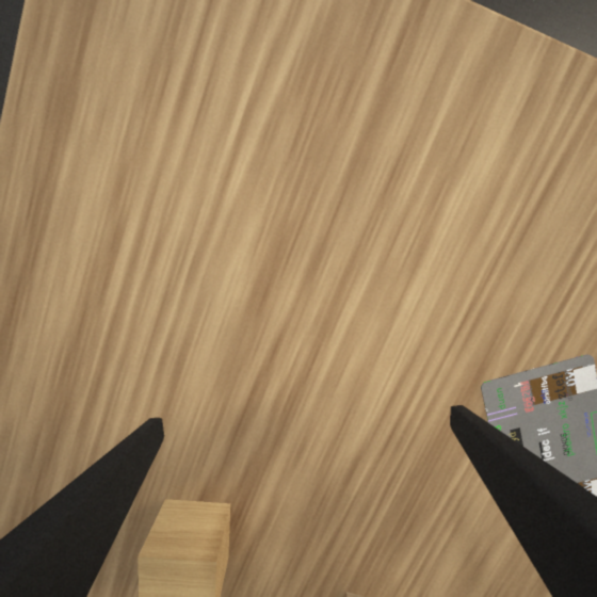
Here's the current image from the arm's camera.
**Sideways distance, fingertips to the block near 186,550? No need to be exact. Don't use digits.**
fifty-four millimetres to the left

**To point the jaws dead-on at the spot at pixel 256,564, how much should they move horizontally and vertically in the gripper's frame? No need to be exact. Don't use digits.**
twenty-six millimetres to the left, one hundred fourteen millimetres down

**how far forward along the approach axis is the card relative to the finger tips
No need to be exact. Don't use digits.**
forty-seven millimetres

